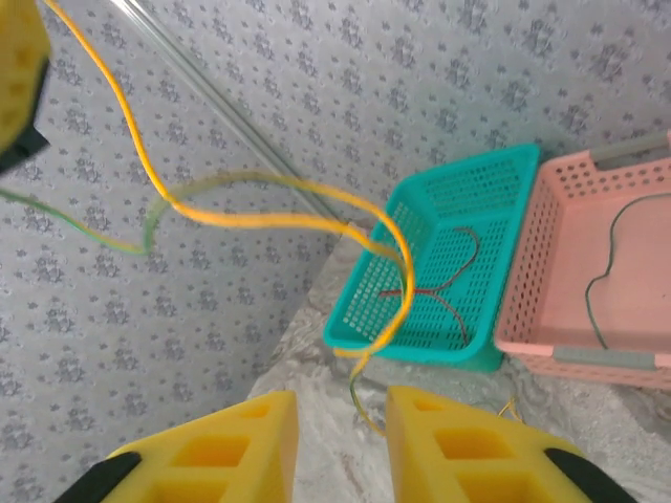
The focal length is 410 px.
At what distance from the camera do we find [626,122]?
53.4cm

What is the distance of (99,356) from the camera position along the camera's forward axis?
0.72m

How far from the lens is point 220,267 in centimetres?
87.3

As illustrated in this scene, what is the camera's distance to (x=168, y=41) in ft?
2.64

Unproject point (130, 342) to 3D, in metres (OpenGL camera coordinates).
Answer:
(-0.381, -0.166, -0.750)

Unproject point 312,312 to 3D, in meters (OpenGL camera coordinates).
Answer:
(-0.051, -0.128, -0.864)

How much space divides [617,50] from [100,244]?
825mm

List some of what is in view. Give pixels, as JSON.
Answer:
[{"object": "dark cable", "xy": [612, 243]}, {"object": "thin green cable", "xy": [94, 236]}, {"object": "brown cable", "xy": [460, 271]}]

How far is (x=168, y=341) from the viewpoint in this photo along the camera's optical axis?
2.605 ft

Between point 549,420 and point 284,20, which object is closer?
point 549,420

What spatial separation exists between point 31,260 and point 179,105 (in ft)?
1.31

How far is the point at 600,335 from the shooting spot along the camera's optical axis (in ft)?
1.47

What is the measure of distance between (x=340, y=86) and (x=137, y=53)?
41.2 cm

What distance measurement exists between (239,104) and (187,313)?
457 mm

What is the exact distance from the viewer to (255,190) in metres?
0.94

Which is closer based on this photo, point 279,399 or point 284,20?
point 279,399

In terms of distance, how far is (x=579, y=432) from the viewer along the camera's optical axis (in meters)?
0.41

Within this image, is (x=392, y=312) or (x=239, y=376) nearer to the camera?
(x=392, y=312)
